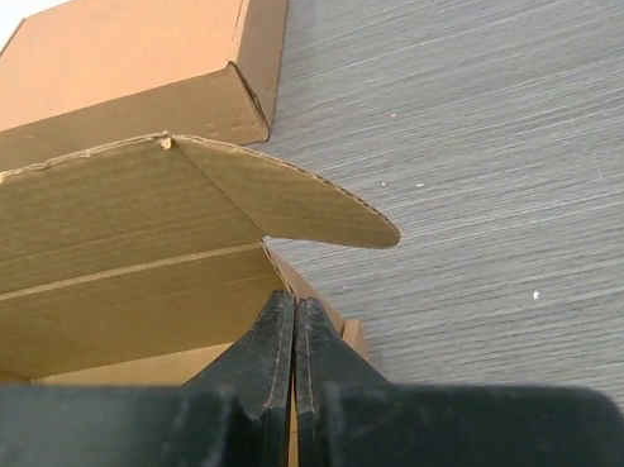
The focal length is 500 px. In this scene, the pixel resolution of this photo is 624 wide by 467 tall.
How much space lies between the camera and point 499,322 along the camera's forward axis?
0.226 meters

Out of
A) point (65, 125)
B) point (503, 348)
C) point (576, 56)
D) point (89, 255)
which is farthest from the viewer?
point (65, 125)

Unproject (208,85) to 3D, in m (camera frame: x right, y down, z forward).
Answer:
(-0.067, -0.095, 0.321)

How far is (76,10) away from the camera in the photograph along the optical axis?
1.463ft

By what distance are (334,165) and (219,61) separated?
9.9 cm

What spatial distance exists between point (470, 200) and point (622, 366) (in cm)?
10.8

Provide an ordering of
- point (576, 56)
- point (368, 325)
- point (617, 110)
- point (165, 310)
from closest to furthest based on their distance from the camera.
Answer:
point (165, 310), point (368, 325), point (617, 110), point (576, 56)

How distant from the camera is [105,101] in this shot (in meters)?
0.336

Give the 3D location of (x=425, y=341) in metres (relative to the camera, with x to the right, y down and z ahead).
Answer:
(0.054, 0.051, 0.232)

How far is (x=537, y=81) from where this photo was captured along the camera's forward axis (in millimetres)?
303

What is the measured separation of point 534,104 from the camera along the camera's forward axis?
0.293 metres

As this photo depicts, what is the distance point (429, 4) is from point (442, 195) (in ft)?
0.619

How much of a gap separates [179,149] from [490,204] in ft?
0.655

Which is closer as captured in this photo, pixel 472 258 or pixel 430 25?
pixel 472 258

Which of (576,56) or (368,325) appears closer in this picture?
(368,325)

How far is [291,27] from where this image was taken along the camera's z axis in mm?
431

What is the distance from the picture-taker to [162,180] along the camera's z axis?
116 millimetres

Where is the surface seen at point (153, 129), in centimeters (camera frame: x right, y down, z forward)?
(-11.2, -7.3, 35.1)

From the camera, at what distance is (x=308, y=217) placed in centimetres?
12.5

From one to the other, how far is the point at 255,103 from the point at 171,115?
5.8cm

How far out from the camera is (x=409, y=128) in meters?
0.316

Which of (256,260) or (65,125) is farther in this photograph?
(65,125)

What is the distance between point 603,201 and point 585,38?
127 mm
